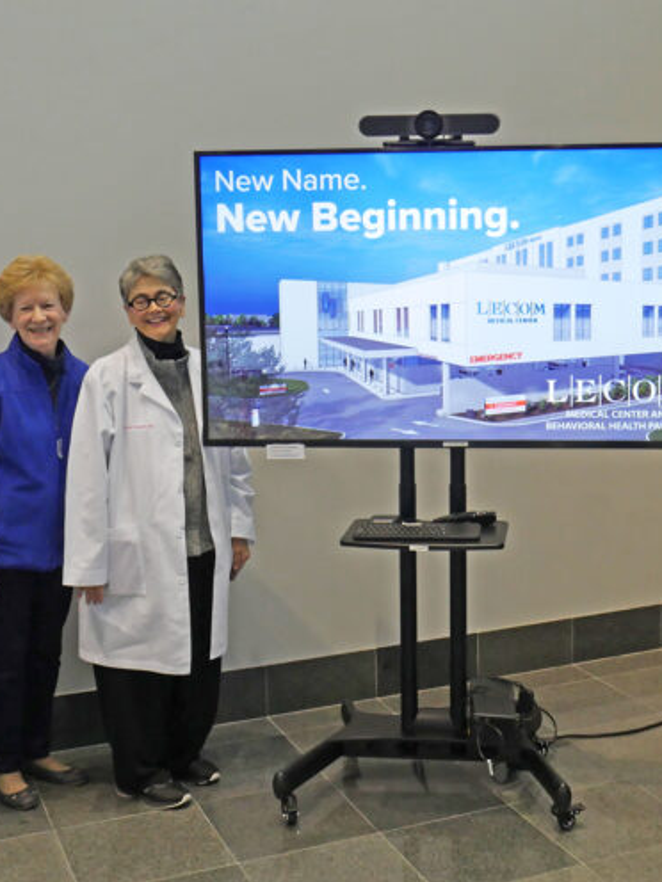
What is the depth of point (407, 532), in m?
3.127
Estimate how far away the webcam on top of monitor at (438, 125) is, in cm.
306.4
